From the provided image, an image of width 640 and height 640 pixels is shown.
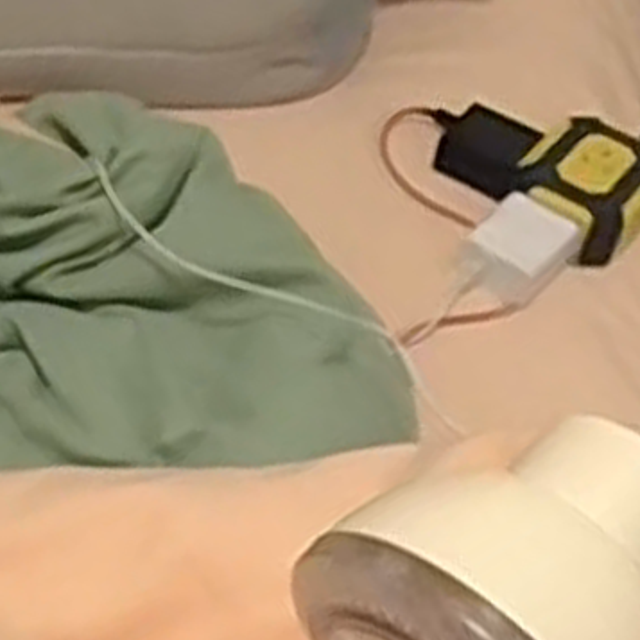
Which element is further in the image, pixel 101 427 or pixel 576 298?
pixel 576 298

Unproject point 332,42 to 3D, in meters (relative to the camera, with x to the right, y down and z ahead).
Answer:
(0.008, -0.195, 1.024)

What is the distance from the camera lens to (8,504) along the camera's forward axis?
23.30 inches

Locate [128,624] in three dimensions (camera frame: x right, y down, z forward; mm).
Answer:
(-77, 122, 555)

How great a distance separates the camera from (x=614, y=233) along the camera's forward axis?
92.6cm

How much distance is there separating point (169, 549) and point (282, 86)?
0.502 m

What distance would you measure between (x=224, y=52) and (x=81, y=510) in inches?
18.91

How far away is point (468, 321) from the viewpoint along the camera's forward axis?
2.835 ft

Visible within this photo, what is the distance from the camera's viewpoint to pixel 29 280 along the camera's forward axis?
813 millimetres

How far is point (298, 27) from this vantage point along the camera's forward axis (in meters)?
1.005

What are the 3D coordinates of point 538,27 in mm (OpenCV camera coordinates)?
(165, -220, 1108)

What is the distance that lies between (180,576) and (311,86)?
525 millimetres

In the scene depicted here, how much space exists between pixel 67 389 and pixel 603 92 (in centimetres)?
51.1

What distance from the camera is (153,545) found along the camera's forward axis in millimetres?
577

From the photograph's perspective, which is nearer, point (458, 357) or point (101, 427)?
point (101, 427)

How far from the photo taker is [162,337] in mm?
789

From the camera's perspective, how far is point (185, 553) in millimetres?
577

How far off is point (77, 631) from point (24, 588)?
1.13 inches

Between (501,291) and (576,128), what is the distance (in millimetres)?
157

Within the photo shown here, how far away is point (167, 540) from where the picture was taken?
579 millimetres
